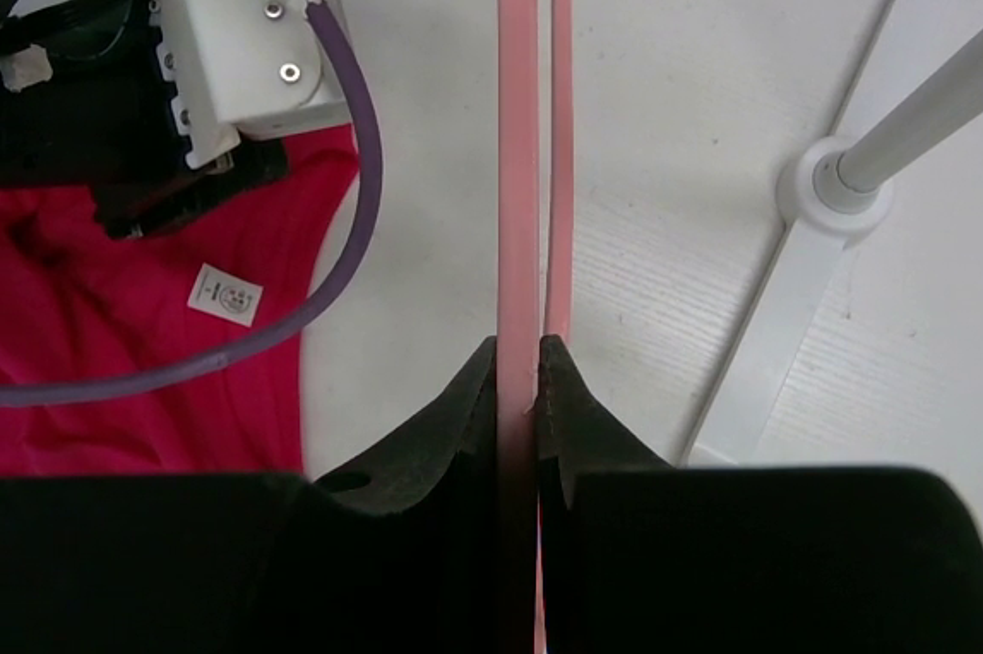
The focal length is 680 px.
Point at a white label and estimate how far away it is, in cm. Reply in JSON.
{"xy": [221, 295], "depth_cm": 36.1}
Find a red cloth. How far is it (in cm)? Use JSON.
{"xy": [95, 307], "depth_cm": 35.0}
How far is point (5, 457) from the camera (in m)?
0.323
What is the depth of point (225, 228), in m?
0.371
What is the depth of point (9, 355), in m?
0.329
